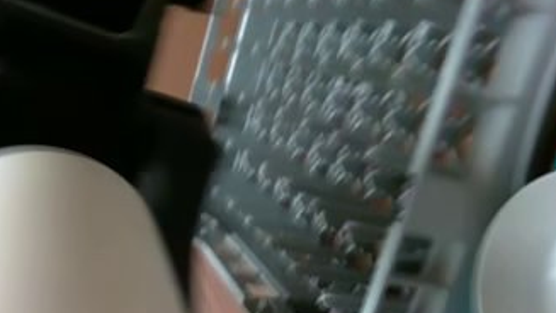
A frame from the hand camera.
<question>distance from camera to the spot at pixel [431, 187]? I need it in cm. Number only.</question>
<answer>30.8</answer>
<question>If you measured straight from the spot at pixel [250, 33] to the spot at pixel [318, 55] with a ruler, what would you get? I need it in cm. Number only.</question>
<answer>15.8</answer>
<question>Work out how far the spot at pixel [318, 55] is from the camera's viewpoint. I need it in cm. Number only.</question>
<answer>60.0</answer>
<question>Which one's further back, the spot at pixel [262, 165] or the spot at pixel [388, 220]?</question>
<answer>spot at pixel [262, 165]</answer>
